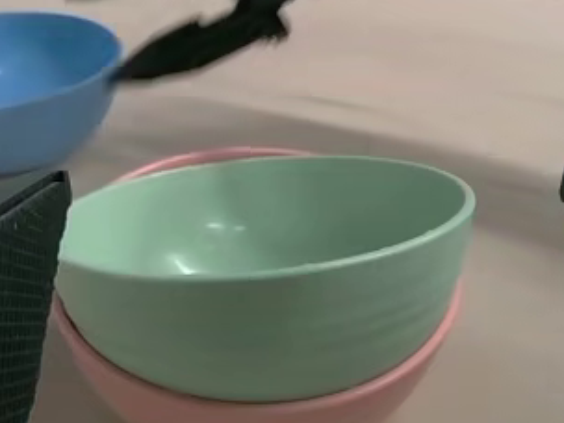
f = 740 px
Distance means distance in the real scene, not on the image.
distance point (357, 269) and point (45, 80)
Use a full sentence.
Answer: From point (357, 269) to point (45, 80) it is 31.8 cm.
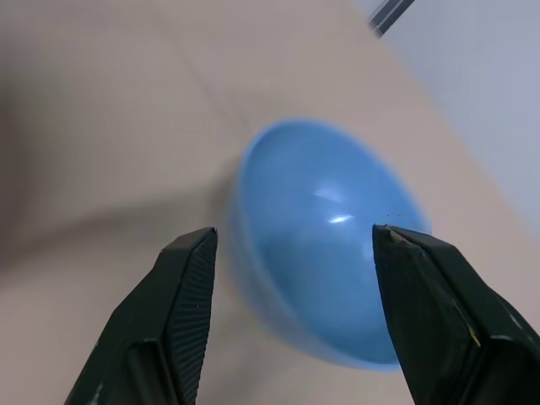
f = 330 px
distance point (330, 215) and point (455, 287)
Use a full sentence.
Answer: From point (330, 215) to point (455, 287) it is 16.1 cm.
